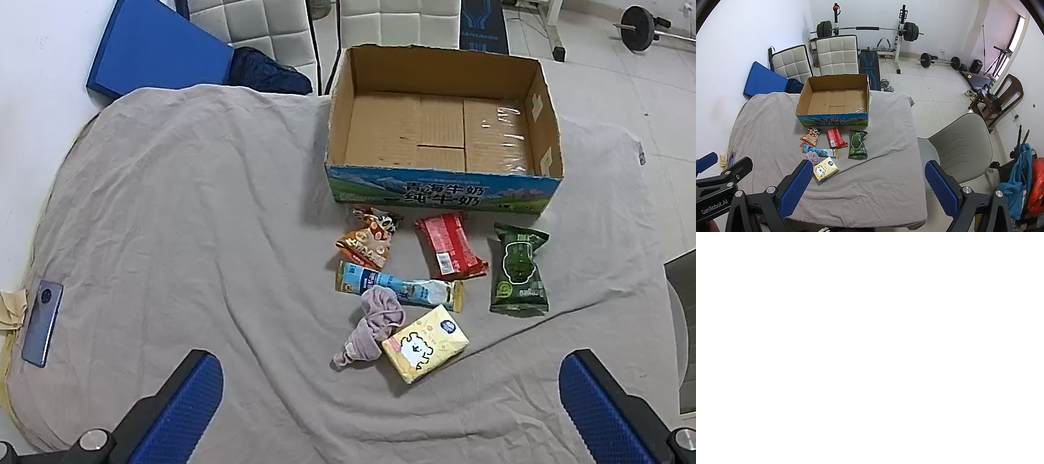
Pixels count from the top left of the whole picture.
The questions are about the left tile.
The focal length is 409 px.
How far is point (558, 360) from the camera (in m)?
0.501
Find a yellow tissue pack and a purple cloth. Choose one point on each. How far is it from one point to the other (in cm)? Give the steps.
Yellow tissue pack: at (424, 343), depth ≈ 47.8 cm
Purple cloth: at (373, 325), depth ≈ 49.8 cm
Offset in the image plane ≈ 6.6 cm
Depth offset = 49.8 - 47.8 = 2.0 cm
Distance = sqrt(offset in the image plane^2 + depth offset^2) = sqrt(6.6^2 + 2.0^2) = 6.9 cm
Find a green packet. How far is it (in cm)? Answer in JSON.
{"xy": [518, 269], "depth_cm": 53.4}
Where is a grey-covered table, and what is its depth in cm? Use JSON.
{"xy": [188, 245], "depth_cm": 57.9}
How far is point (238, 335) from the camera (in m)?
0.518
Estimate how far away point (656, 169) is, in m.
1.521
